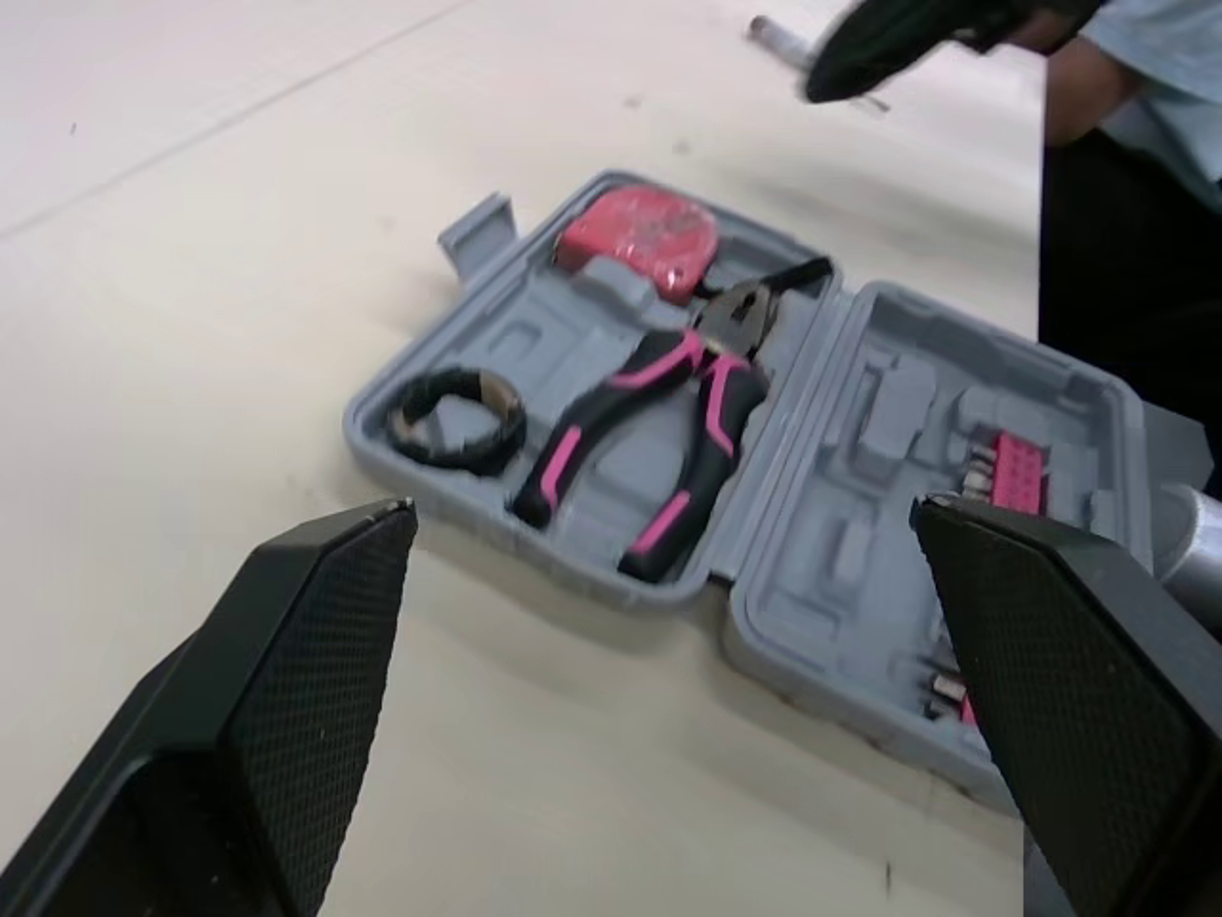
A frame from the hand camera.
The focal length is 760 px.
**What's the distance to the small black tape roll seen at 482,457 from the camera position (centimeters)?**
23cm from the camera.

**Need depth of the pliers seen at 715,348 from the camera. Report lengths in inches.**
Somewhere near 11in.

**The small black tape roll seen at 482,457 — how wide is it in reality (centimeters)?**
Looks like 4cm.

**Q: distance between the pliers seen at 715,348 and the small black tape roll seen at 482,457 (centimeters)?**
Estimated: 10cm.

